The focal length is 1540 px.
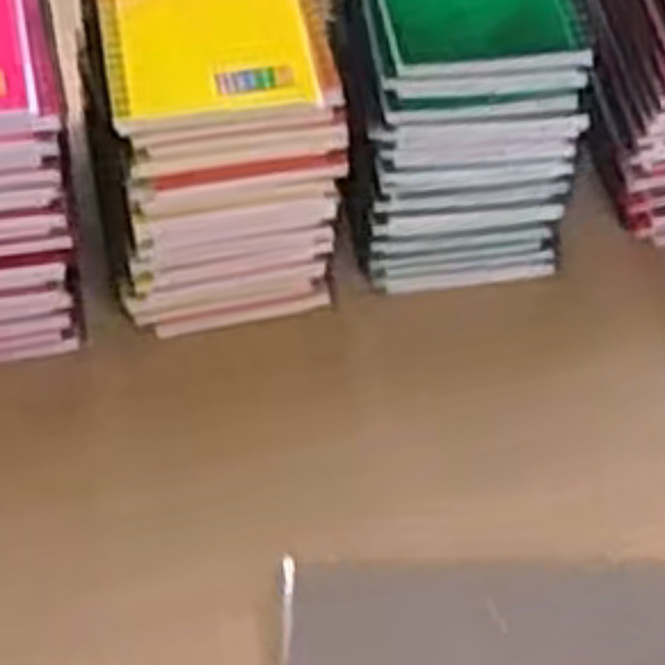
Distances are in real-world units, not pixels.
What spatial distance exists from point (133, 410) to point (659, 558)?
23.3 centimetres

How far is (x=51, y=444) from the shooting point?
2.208 ft

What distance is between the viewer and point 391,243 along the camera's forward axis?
72.0 centimetres

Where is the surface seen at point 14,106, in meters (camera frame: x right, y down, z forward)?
(-0.124, -0.089, 0.607)

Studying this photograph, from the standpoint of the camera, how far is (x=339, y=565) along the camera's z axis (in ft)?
2.095

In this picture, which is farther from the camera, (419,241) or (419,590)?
(419,241)

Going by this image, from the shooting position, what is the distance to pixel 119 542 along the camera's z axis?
2.117ft

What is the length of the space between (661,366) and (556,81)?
0.495 ft

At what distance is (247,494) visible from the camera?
659mm

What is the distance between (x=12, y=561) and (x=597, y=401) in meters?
0.258

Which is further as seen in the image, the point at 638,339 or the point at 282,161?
the point at 638,339

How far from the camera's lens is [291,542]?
64.6 cm

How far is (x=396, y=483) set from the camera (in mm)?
663

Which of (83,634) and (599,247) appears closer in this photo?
(83,634)

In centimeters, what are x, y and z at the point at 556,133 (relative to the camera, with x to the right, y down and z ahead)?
(9.8, -8.6, 66.1)

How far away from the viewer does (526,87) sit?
2.070 ft

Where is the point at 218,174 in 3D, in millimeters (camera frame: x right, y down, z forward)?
(-47, -65, 638)

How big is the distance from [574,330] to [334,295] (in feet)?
0.371

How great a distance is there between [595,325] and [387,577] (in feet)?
0.529

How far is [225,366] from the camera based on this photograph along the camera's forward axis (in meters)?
0.699

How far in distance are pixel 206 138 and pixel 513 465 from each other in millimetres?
192
